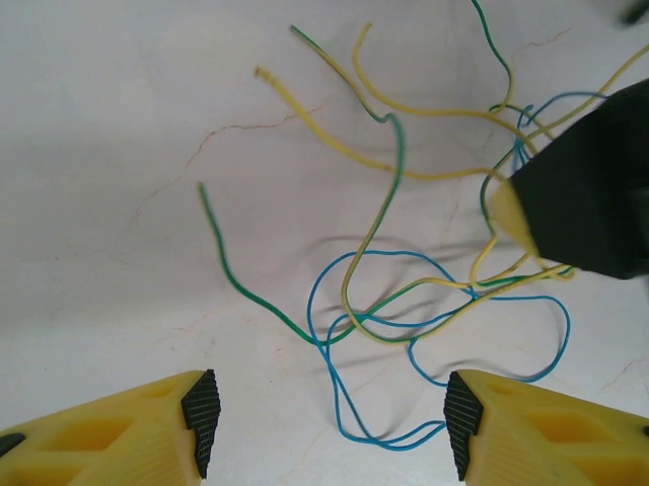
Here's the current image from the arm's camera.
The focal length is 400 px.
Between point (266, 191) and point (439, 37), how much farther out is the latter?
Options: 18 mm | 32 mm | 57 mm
57 mm
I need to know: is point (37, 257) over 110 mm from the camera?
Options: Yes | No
Yes
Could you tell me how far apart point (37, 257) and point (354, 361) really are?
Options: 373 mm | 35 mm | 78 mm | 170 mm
170 mm
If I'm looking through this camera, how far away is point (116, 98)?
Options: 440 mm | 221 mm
221 mm
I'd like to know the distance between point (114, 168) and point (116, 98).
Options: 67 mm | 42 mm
42 mm
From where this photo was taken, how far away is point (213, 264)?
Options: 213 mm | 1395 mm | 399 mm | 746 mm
213 mm
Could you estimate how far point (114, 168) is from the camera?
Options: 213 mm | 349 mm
213 mm
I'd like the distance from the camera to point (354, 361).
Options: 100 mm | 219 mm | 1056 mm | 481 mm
219 mm
